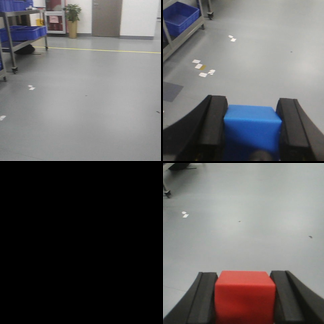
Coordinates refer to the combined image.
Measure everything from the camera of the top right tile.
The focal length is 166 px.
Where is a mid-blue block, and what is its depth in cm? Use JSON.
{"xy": [252, 129], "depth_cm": 10.3}
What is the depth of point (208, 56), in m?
1.664
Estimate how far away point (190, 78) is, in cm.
142.7
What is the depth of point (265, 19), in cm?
231.2
